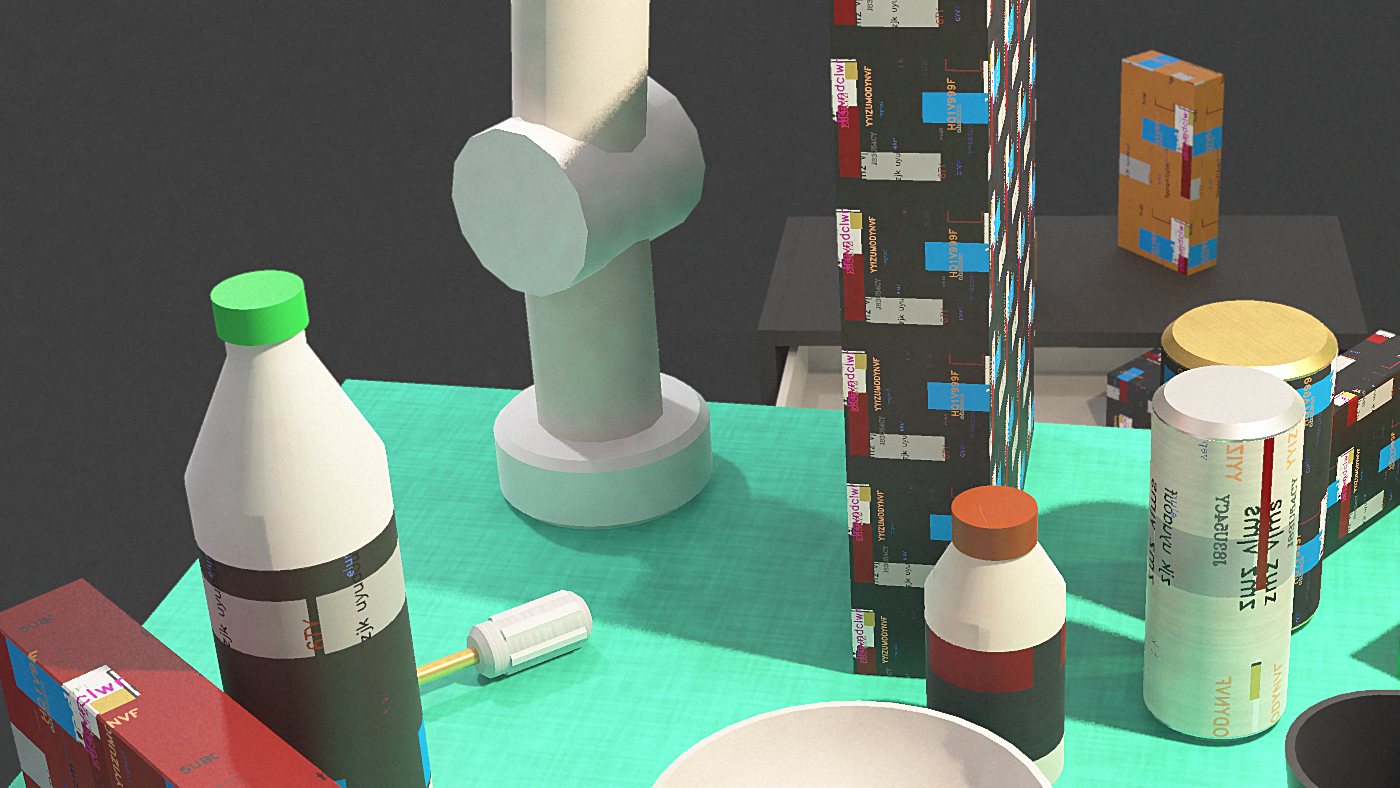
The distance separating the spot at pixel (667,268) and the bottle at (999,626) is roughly 2702 millimetres.
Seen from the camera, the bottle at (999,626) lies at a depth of 806 millimetres.
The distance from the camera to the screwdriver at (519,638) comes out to 922 millimetres.
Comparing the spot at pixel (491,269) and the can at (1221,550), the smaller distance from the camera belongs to the can at (1221,550).
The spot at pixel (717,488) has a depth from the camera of 1056 millimetres.
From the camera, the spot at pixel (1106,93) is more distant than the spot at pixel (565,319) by 3033 millimetres.
